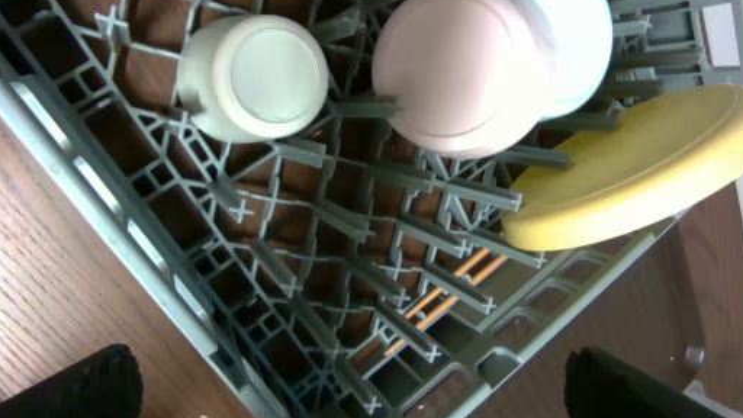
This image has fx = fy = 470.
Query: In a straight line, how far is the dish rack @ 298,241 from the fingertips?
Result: 0.271m.
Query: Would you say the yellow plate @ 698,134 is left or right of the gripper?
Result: Right.
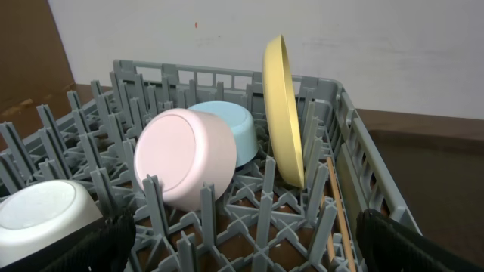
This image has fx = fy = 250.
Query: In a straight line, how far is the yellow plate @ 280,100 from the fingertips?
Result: 0.148m.
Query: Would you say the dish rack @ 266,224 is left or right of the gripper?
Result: Right.
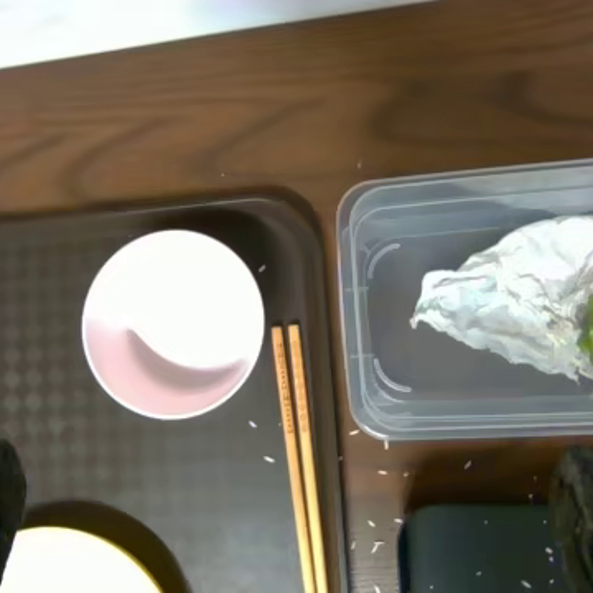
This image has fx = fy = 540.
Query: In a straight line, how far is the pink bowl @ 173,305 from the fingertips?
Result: 0.294m.
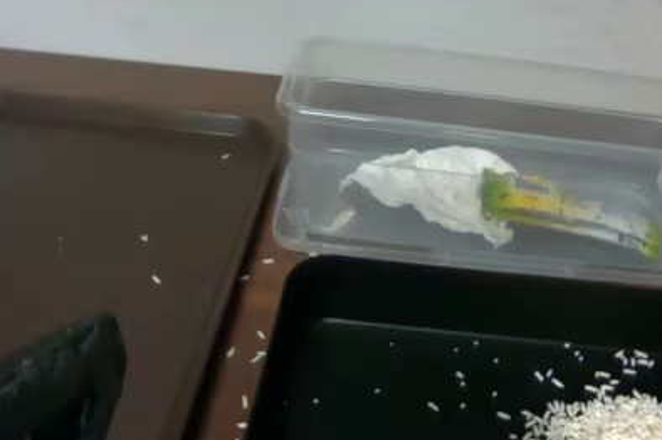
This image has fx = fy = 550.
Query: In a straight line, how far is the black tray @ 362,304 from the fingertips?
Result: 0.219m.
